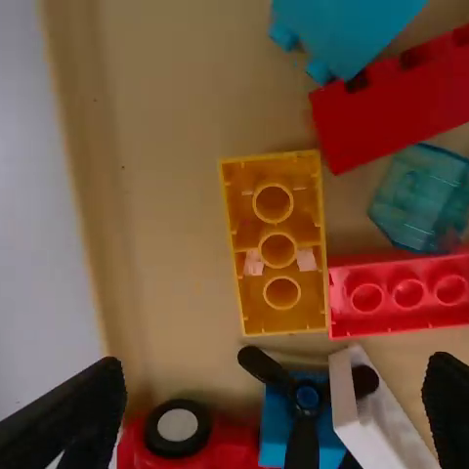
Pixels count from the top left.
- If the photo is rotated 180 degrees, on which side of the orange-yellow brick @ (310, 235) does the red brick @ (412, 294) appear, left or right?
- left
- To list the red brick @ (412, 294) after the orange-yellow brick @ (310, 235) when naming things across the image from one edge to the other, which edge, right or left, do you begin at?
- left
